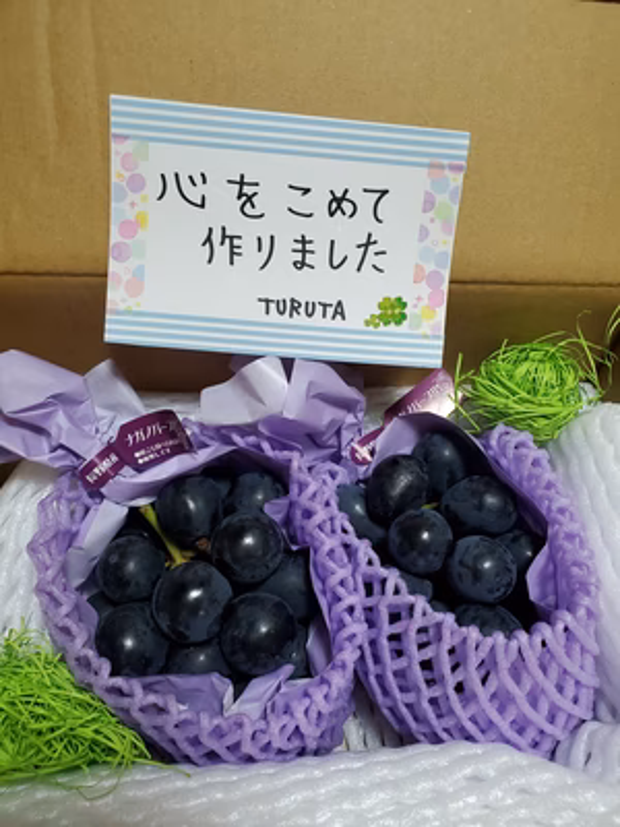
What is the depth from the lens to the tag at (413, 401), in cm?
27.2
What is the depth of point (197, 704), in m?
0.217
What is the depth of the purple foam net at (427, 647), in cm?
27.5
